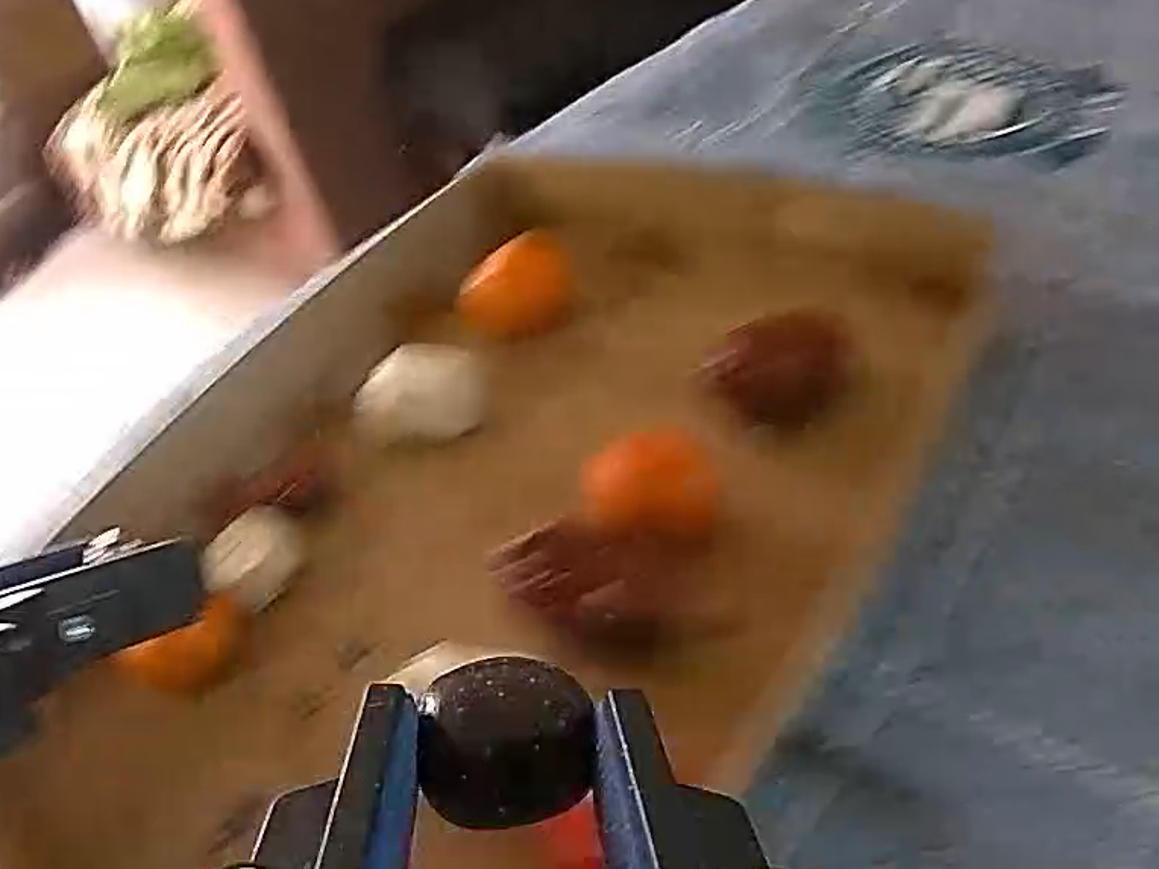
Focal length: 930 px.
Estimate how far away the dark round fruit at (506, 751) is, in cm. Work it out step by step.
True size ~ 2.3 cm
Edges: (498, 657), (513, 828)
Apparent size = sqrt((513 - 498)**2 + (828 - 657)**2) = 172 px
Distance from the camera = focal length * true size / apparent size = 930 * 2.3 / 172 = 12.4 cm
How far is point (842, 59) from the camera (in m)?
0.42
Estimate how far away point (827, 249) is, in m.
0.28
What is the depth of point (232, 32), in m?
1.37
